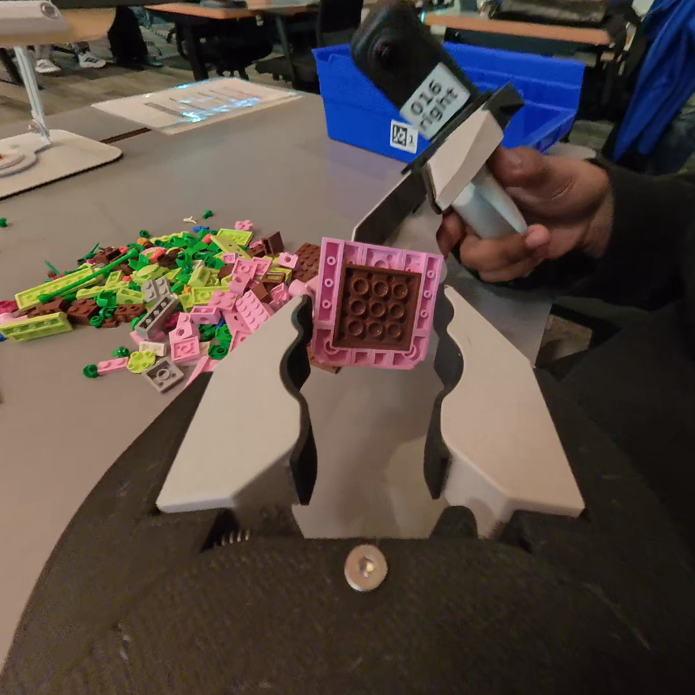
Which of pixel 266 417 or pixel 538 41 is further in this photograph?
pixel 538 41

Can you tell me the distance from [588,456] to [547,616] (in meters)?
0.034

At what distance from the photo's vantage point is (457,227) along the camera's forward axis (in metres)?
0.221

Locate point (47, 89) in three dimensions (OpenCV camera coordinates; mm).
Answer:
(-2593, -2274, 3168)

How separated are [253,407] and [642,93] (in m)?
1.933

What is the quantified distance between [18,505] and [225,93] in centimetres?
72.8

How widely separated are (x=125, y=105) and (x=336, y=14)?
1862mm

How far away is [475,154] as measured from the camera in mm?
136

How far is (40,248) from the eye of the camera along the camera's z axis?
32.0cm

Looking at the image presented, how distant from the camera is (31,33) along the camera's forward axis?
0.325 metres

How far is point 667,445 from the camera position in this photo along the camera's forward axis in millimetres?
138

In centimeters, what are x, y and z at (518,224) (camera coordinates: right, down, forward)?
(8.1, -5.8, 15.6)

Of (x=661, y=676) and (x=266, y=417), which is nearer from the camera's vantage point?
(x=661, y=676)

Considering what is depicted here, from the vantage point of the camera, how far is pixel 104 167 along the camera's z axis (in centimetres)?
43.3

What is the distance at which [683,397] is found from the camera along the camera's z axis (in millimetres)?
146

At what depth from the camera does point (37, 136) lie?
0.475 metres

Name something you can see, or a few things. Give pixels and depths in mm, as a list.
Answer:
- blue bin (361, 102): 428 mm

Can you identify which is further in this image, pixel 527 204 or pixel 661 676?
pixel 527 204
